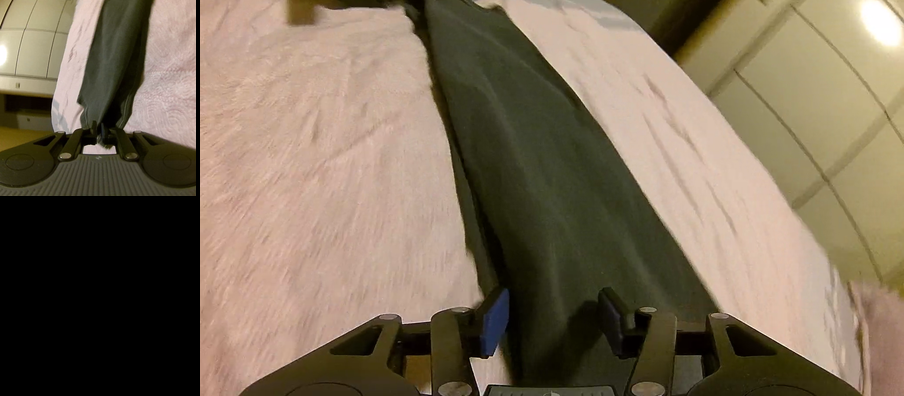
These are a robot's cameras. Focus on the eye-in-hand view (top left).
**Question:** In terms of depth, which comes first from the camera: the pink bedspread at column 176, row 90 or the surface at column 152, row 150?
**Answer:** surface at column 152, row 150

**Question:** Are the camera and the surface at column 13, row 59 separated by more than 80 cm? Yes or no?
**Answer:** yes

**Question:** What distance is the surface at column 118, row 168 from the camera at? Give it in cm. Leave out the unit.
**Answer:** 5.1

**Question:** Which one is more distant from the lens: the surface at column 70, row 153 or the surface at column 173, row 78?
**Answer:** surface at column 173, row 78

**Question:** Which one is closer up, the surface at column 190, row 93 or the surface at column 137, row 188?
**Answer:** surface at column 137, row 188

